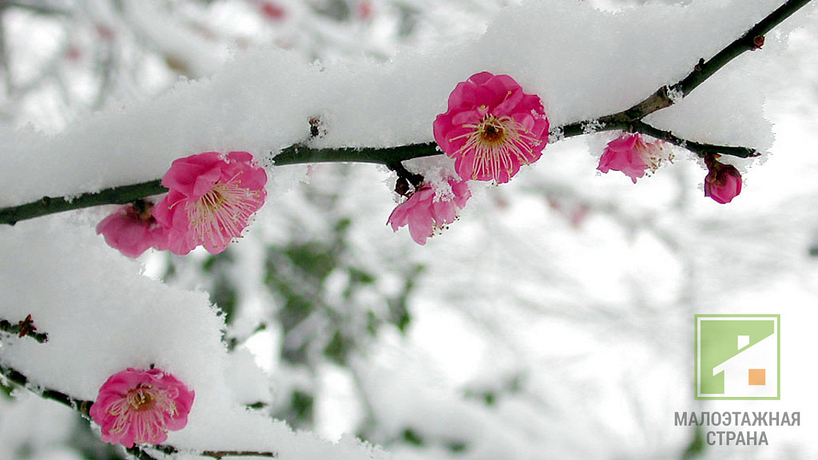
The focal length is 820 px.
Input: Tell me if the spot at (404, 183) is nearer to the camera than 0.28 metres. Format: JSON
Output: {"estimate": true}
Input: Pick the nearer of the spot at (6, 350) and the flower cluster seen at (475, 147). Format: JSON
Output: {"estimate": "flower cluster seen at (475, 147)"}
Input: camera to the spot at (256, 58) distance pls
Use m. Format: JSON
Output: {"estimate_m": 0.204}
